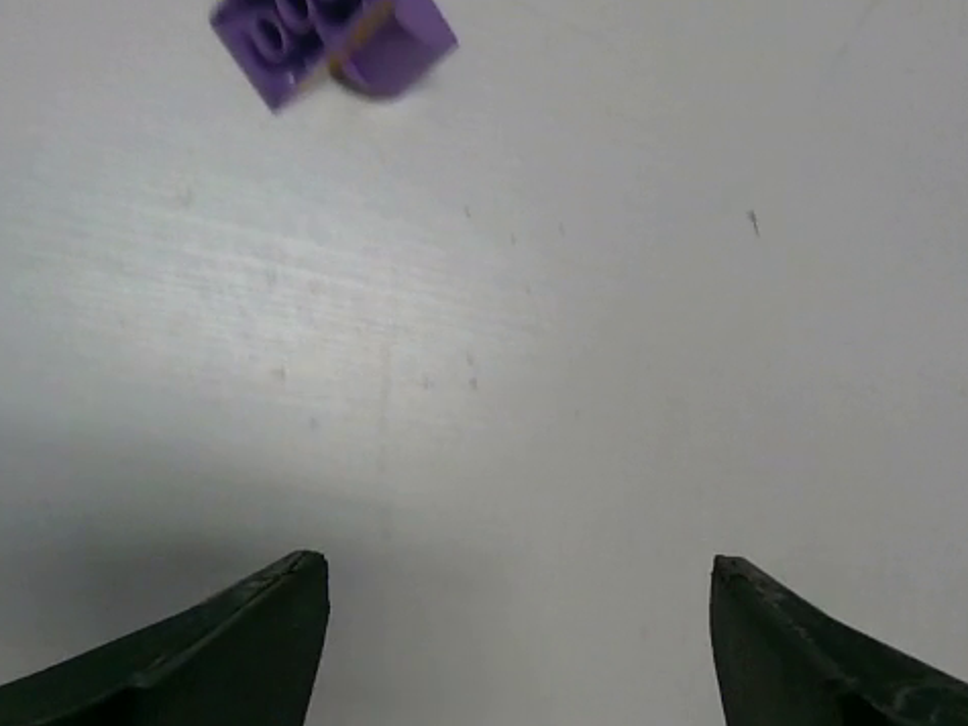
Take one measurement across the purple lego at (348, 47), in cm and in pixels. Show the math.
Actual span ≈ 7.0 cm
Endpoints: (229, 47), (453, 47)
Span in pixels = 453 − 229 = 224 px
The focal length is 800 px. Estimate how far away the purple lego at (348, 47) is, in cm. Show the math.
Distance = focal length × actual span ÷ span in pixels = 800 × 7.0 ÷ 224 = 25.0 cm
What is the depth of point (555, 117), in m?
0.29
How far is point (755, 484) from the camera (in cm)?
35.0
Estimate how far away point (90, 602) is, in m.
0.25
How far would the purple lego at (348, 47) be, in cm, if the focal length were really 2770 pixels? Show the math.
Distance = focal length × actual span ÷ span in pixels = 2770 × 7.0 ÷ 224 = 86.6 cm
